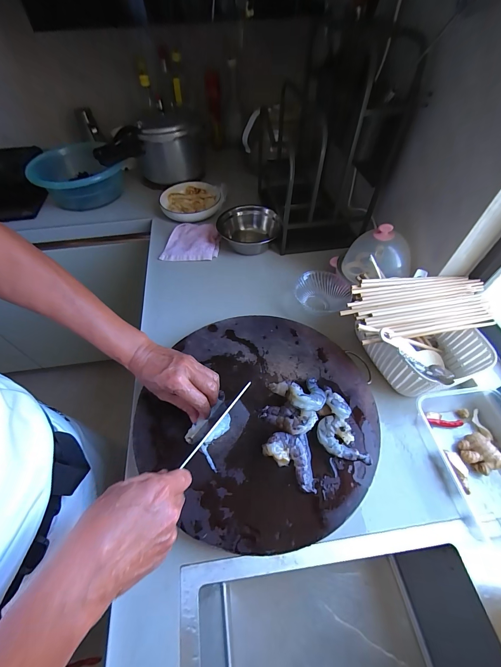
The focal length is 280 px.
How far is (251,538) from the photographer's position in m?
0.35

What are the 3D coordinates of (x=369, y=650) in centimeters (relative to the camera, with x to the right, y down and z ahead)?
(19.6, 52.4, 45.8)

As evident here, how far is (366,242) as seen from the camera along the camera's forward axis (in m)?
0.61

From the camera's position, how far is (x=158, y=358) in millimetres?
404

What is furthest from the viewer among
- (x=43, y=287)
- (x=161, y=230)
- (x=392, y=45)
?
(x=161, y=230)

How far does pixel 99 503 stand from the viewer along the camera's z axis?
0.25m

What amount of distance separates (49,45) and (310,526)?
5.080ft

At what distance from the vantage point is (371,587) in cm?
49.7

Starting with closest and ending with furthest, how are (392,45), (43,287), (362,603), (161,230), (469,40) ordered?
(43,287), (469,40), (362,603), (392,45), (161,230)

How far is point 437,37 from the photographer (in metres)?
0.43

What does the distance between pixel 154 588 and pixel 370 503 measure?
0.31m

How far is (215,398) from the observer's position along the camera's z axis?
40.9 centimetres

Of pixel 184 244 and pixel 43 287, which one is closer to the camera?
pixel 43 287

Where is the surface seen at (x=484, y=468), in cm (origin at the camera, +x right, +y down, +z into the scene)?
(35.0, 20.2, 42.4)

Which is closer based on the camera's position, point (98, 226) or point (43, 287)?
point (43, 287)

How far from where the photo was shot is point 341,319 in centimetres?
61.3

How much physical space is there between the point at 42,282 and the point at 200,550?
0.42 m

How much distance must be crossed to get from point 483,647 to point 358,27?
102.5 centimetres

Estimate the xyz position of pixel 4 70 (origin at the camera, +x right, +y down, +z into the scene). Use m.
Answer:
(-0.863, -0.921, 0.966)

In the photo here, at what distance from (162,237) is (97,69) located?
0.72 meters

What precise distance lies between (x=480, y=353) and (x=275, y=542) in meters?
0.44

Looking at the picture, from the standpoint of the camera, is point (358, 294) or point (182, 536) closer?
point (182, 536)

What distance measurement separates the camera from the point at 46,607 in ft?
0.64
